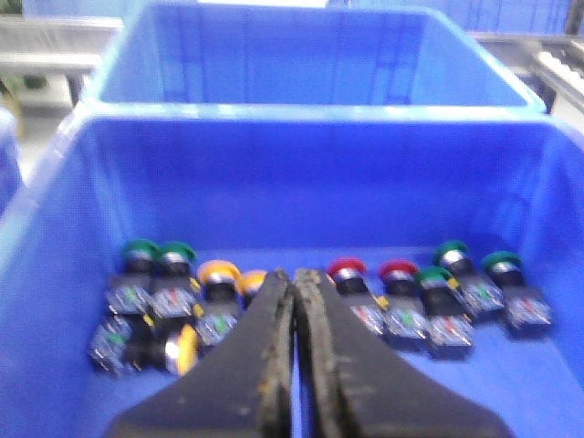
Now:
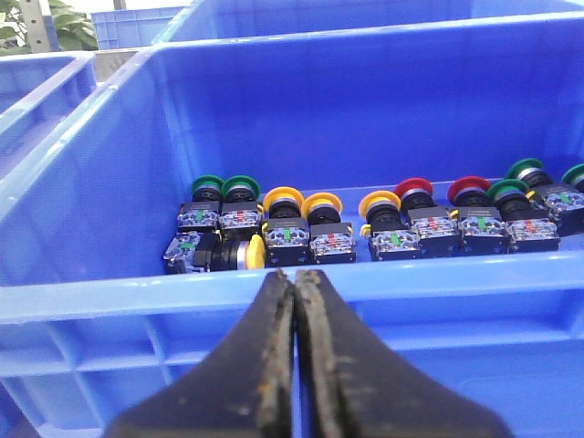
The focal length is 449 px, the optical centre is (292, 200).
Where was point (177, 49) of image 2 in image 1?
[110, 119]
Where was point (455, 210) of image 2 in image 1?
[383, 298]
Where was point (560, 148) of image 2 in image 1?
[485, 228]
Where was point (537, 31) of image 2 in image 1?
[475, 130]
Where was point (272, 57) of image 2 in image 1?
[214, 133]
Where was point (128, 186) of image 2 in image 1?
[48, 301]
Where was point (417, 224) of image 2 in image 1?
hidden
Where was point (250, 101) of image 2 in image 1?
[189, 172]
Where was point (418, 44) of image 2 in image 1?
[362, 133]
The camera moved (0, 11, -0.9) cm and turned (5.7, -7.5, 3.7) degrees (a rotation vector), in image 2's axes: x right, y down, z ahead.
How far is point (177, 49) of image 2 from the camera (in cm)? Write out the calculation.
Match in image 1: (110, 119)
Lens distortion: small
With the camera's turn undone = (110, 119) rotated by (-5.7, 7.5, -3.7) degrees = (174, 176)
Parallax in y = 176 − 49 = 127 px
Pixels from centre = 176 − 200 = -24 px
Depth = (focal length × move down − pixels from centre × move ahead) ÷ parallax = (449 × 11 − (-24) × (-0.9)) ÷ 127 = (4939 − 21.6) ÷ 127 = 4917.4 ÷ 127 = 38.7 cm
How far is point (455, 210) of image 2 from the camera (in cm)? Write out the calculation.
Match in image 1: (383, 298)
Lens distortion: small
With the camera's turn undone = (383, 298) rotated by (-5.7, 7.5, -3.7) degrees = (458, 342)
Parallax in y = 342 − 210 = 132 px
Pixels from centre = 342 − 200 = 142 px
Depth = (focal length × move down − pixels from centre × move ahead) ÷ parallax = (449 × 11 − 142 × (-0.9)) ÷ 132 = (4939 − (-127.8)) ÷ 132 = 5066.8 ÷ 132 = 38.4 cm
